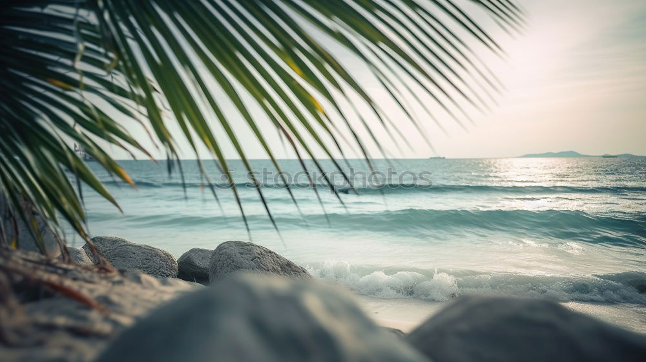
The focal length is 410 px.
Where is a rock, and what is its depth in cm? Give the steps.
Position in the image: (251, 262)
Edge pixels: (211, 256), (307, 271)
Size in the image = √((307 - 211)² + (271 - 256)²) = 97 px
Actual size ≈ 68.0 cm
Distance from the camera = focal length · actual size / size in the image = 410 · 68.0 / 97 = 287.4 cm
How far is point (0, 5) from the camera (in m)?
1.53
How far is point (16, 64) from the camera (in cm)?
154.4
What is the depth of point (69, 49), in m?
1.54
